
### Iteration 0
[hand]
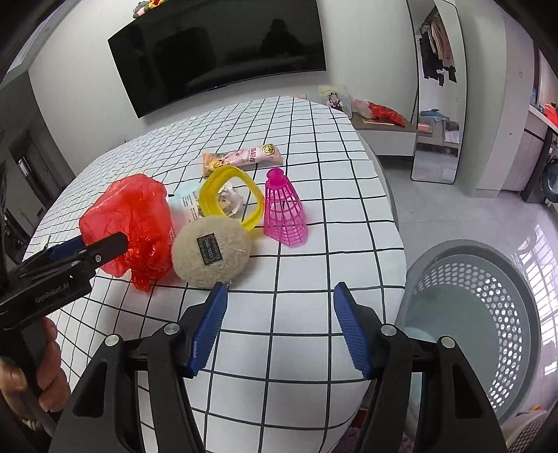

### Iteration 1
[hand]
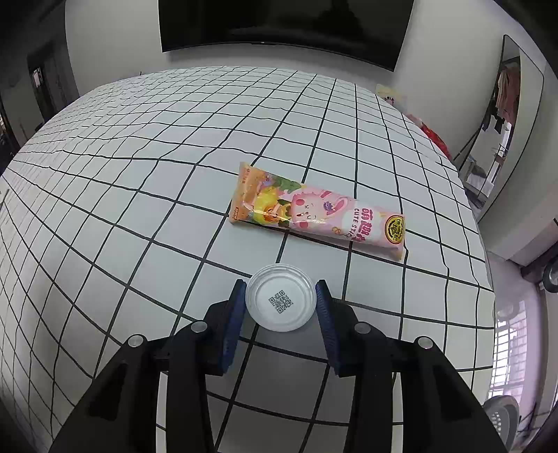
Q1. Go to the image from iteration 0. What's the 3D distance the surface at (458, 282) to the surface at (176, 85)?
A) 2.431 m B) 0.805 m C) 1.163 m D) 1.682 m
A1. D

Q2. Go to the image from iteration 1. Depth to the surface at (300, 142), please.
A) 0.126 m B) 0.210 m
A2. B

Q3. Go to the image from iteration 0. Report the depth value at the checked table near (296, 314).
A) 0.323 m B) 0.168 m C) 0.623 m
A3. B

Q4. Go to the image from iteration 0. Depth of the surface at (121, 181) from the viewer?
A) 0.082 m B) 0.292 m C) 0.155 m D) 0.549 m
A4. C

